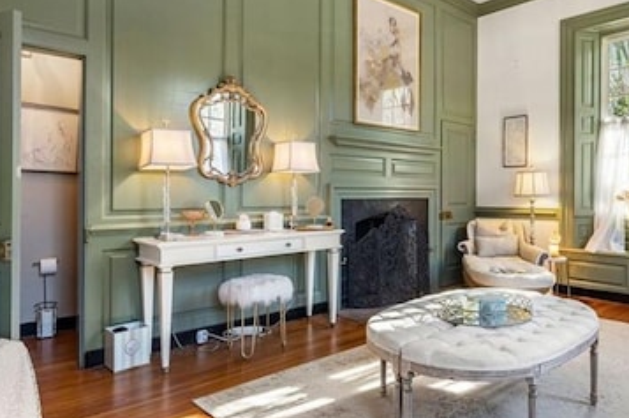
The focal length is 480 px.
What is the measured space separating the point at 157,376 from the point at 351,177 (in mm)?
2385

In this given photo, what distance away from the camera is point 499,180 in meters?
5.57

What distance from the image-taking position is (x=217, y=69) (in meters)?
3.91

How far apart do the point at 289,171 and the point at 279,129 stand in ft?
1.45

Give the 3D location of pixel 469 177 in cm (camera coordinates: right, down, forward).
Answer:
(200, -41, 579)

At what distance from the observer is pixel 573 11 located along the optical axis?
4737 millimetres

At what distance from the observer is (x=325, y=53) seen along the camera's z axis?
14.7 feet

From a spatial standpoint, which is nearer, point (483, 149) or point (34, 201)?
point (34, 201)

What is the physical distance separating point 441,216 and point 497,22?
2569 millimetres

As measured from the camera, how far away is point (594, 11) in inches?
179

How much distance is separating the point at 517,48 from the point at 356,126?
7.88ft

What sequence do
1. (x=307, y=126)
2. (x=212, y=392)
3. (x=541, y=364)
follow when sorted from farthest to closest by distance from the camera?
(x=307, y=126) > (x=212, y=392) > (x=541, y=364)

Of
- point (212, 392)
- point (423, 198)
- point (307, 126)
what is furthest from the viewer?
point (423, 198)

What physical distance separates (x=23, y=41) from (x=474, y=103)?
4607 mm

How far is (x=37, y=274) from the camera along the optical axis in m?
4.46

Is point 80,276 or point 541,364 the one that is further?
point 80,276

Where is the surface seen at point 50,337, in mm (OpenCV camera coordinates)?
(-1994, 1002, 4276)

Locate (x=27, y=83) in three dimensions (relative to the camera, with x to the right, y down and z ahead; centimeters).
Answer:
(-224, -102, 439)

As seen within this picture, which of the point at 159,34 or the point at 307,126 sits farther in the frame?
the point at 307,126

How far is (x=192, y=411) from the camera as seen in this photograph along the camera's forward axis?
105 inches

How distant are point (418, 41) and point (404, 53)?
0.98 feet

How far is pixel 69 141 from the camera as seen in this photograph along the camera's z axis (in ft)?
15.1

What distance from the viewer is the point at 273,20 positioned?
13.7ft
